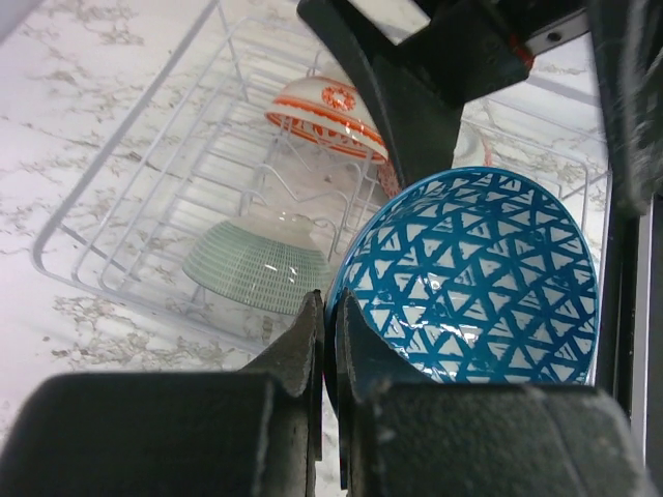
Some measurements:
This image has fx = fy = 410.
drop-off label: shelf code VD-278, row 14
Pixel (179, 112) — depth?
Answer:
Around 44.1 centimeters.
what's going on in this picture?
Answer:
a dark gripper is holding a blue and white patterned bowl over a white wire rack with other bowls in it.
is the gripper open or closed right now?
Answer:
it's closed on the rim of a bowl.
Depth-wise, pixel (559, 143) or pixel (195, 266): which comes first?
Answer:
Pixel (195, 266).
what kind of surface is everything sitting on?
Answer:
it's a white, marble-look surface with darker veins.
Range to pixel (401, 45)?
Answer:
Around 19.5 centimeters.
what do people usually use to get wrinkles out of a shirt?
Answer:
an iron
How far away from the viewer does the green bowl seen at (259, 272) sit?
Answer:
Around 25.4 centimeters.
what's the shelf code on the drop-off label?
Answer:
VD-278
